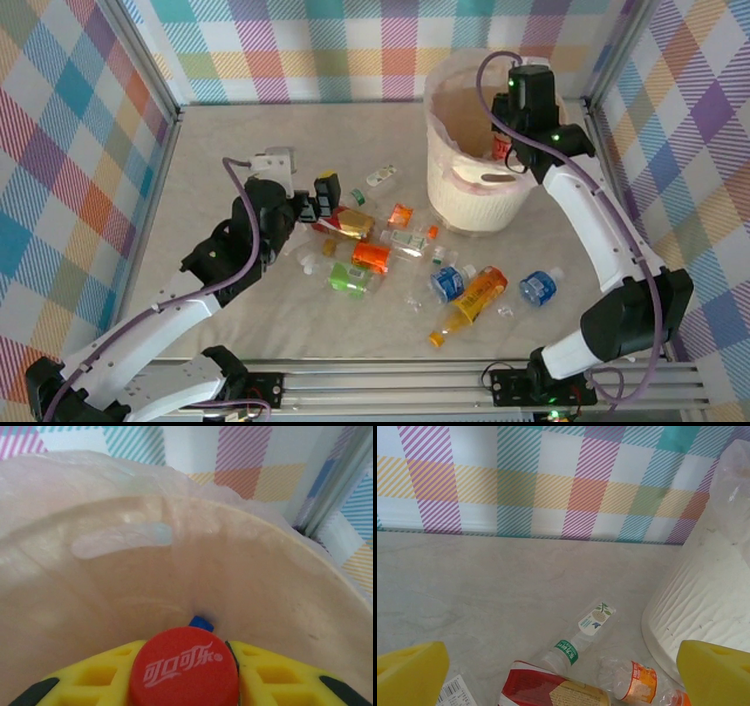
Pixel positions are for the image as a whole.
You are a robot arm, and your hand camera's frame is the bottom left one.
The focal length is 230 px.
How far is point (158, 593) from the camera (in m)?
0.260
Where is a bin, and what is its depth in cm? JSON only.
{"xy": [116, 589], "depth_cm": 24.0}
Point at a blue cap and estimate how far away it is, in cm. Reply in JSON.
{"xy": [201, 622], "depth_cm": 27.6}
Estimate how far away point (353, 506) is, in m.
0.446
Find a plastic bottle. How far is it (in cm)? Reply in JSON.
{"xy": [184, 665], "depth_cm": 6.6}
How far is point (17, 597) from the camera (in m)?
0.165
